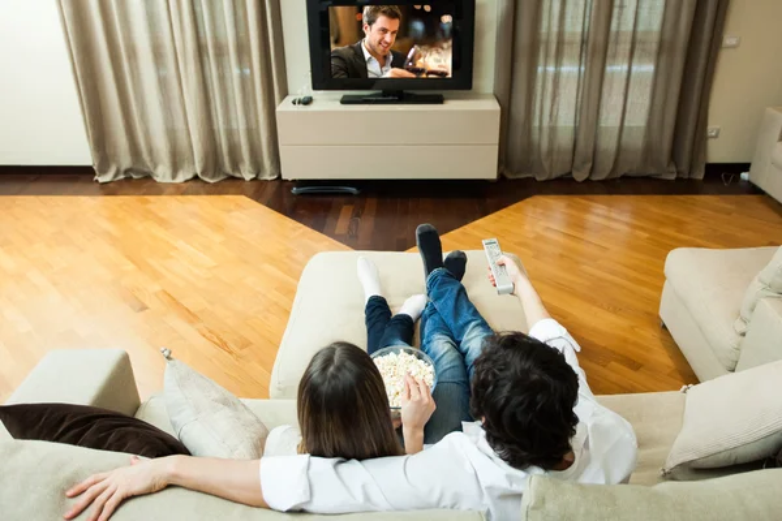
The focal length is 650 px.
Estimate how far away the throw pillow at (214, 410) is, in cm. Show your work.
Edge pixels: (162, 348), (261, 455)
Real size ≈ 32.0 cm
Size in pixels = √((261 − 162)² + (455 − 348)²) = 146 px
Distance from the camera = focal length × real size ÷ size in pixels = 650 × 32.0 ÷ 146 = 142.5 cm
